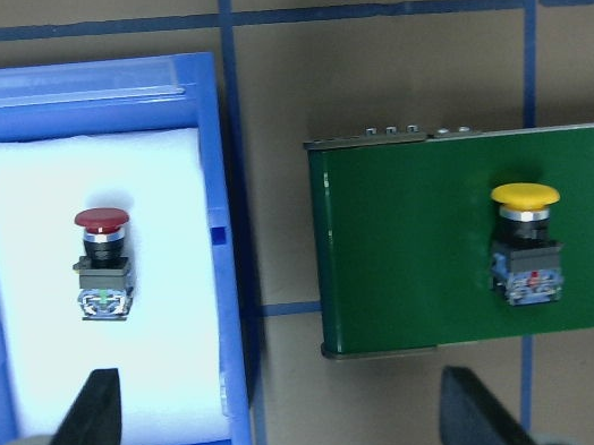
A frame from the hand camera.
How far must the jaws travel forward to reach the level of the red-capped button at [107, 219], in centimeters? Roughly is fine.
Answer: 20 centimeters more.
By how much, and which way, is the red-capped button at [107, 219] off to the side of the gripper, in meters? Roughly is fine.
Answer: Approximately 0.11 meters to the left.
